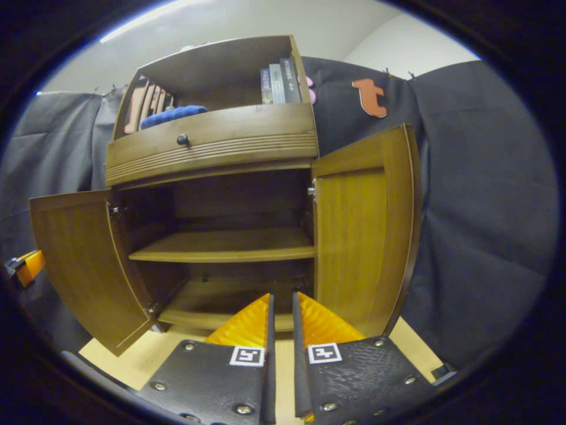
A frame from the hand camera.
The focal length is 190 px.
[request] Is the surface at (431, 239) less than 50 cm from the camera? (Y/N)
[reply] N
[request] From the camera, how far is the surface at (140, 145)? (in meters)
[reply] Estimated at 0.339 m.
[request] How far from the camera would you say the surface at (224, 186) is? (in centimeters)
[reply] Roughly 67.6 cm.
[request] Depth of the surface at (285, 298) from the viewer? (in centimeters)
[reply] 63.2 cm, roughly.
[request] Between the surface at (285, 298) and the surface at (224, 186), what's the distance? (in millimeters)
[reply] They're about 525 mm apart.
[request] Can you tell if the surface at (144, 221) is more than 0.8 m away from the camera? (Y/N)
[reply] N
